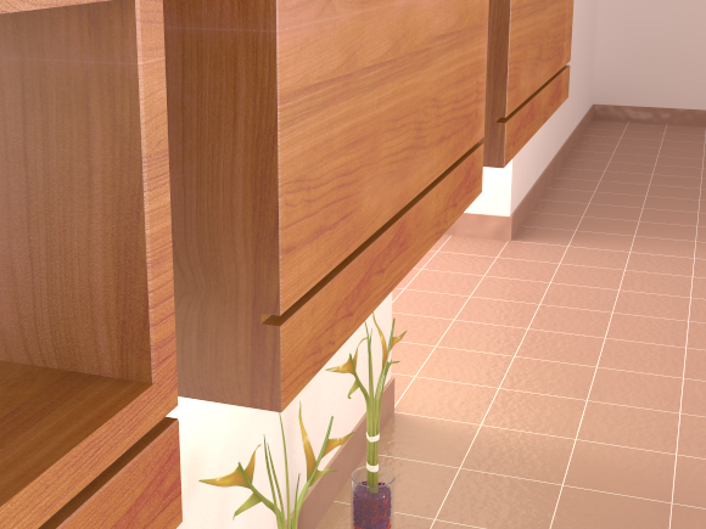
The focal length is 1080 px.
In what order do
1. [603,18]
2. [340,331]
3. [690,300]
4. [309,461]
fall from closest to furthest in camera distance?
[340,331] < [309,461] < [690,300] < [603,18]

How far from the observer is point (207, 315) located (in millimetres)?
1001

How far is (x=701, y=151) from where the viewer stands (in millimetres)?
6105

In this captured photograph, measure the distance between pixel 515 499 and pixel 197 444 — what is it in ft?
3.18

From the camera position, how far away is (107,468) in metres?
0.73

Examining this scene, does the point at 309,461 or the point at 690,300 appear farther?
the point at 690,300

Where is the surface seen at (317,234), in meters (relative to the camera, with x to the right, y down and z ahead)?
(-0.03, -0.03, 1.04)

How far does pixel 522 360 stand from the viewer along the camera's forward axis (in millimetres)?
3194

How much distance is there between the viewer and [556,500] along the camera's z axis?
2.44 meters

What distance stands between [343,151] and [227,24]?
0.23 m

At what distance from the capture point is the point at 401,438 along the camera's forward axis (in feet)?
8.90

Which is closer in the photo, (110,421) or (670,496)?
(110,421)

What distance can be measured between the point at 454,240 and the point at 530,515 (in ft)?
6.91

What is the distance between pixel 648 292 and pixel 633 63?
3517mm

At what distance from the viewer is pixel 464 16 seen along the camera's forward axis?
1.56 m

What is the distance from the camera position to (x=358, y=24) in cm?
110

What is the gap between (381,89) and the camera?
3.94ft

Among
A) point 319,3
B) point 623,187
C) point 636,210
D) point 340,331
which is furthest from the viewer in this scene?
point 623,187

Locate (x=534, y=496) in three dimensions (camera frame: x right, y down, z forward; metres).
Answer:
(0.41, 0.52, 2.45)

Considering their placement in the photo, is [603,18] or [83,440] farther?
[603,18]

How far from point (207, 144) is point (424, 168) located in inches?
20.6

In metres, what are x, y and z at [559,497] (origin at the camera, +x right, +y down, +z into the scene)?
(0.46, 0.52, 2.45)

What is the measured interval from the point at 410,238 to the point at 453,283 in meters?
2.48
